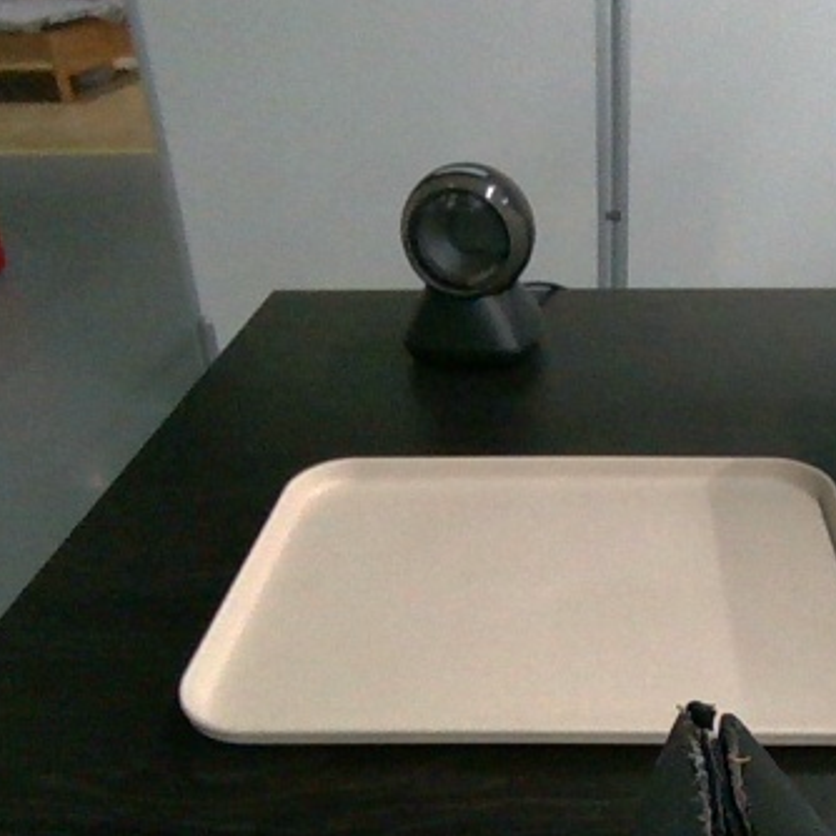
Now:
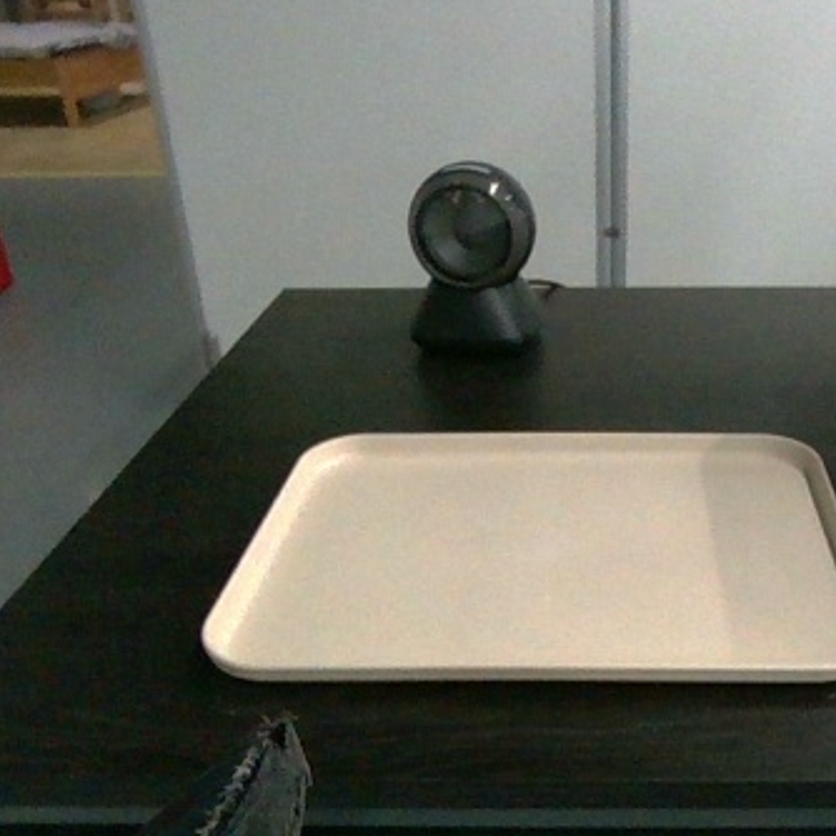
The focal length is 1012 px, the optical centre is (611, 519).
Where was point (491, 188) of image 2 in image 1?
[488, 192]
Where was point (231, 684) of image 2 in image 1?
[210, 746]
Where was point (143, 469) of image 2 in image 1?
[124, 495]
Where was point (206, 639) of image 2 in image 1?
[184, 696]
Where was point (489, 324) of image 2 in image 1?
[485, 333]
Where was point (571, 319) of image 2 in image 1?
[572, 325]
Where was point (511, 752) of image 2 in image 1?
[509, 826]
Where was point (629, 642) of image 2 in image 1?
[634, 697]
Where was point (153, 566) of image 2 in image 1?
[132, 608]
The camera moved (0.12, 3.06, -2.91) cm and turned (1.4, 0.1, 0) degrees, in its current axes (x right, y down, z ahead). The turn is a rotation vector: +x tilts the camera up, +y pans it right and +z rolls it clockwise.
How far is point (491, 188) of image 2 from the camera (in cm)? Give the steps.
Same point in image 1: (488, 192)
Lens distortion: small
Corrected for the turn = (488, 192) rotated by (-1.4, -0.1, 0) degrees = (487, 219)
Disparity in y = 219 − 188 = 31 px
Pixels from centre = 219 − 519 = -300 px
Depth = (focal length × move down − pixels from centre × move ahead) ÷ disparity = (1012 × 3.06 − (-300) × (-2.91)) ÷ 31 = (3096.72 − 873) ÷ 31 = 2223.72 ÷ 31 = 71.7 cm
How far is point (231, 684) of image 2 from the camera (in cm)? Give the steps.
Same point in image 1: (210, 746)
Lens distortion: small
Corrected for the turn = (210, 746) rotated by (-1.4, -0.1, 0) degrees = (206, 772)
Disparity in y = 772 − 684 = 88 px
Pixels from centre = 772 − 519 = 253 px
Depth = (focal length × move down − pixels from centre × move ahead) ÷ disparity = (1012 × 3.06 − 253 × (-2.91)) ÷ 88 = (3096.72 − (-736.23)) ÷ 88 = 3832.95 ÷ 88 = 43.6 cm
